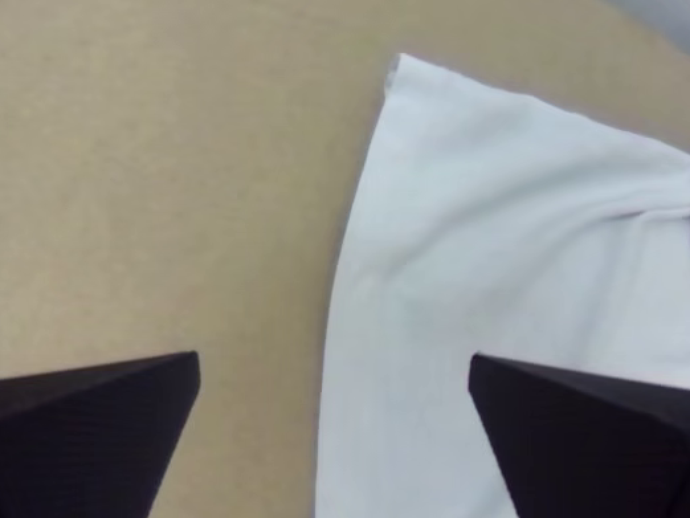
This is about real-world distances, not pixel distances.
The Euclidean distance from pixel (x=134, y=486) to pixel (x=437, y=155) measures 216 millimetres.
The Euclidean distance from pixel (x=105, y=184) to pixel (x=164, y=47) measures 89 millimetres.
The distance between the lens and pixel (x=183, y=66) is 227 millimetres.
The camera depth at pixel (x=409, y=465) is 207 millimetres.
